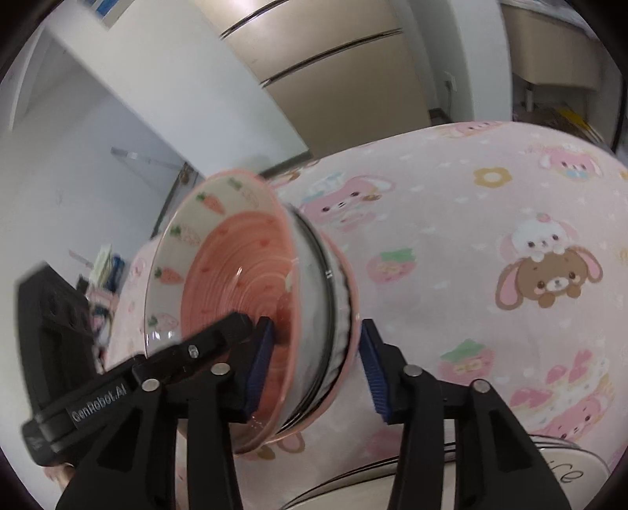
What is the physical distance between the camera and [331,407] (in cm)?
13.0

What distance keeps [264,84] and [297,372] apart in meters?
0.894

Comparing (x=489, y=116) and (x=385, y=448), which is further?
(x=489, y=116)

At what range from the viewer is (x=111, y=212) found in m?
1.875

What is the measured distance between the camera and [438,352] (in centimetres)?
11.8

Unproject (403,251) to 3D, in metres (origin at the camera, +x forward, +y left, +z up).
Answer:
(0.158, -0.062, 0.007)

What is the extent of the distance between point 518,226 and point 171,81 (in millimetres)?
1618

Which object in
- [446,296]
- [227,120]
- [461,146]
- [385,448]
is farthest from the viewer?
[227,120]

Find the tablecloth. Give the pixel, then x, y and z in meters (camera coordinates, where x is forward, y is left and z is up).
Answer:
[471, 255], at (0.132, -0.103, 0.004)

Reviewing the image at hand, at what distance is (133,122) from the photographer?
6.571ft

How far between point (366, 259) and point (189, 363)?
0.431ft

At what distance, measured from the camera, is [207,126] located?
1.258 meters

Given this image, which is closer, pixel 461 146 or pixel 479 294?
pixel 479 294

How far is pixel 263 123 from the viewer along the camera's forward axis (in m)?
1.289

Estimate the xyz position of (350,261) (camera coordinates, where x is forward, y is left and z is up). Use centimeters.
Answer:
(17.4, -2.7, 0.0)

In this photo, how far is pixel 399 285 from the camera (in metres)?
0.148

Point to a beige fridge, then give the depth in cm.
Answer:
(334, 79), 63.7 cm

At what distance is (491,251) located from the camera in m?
0.126

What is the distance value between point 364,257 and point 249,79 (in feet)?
4.471
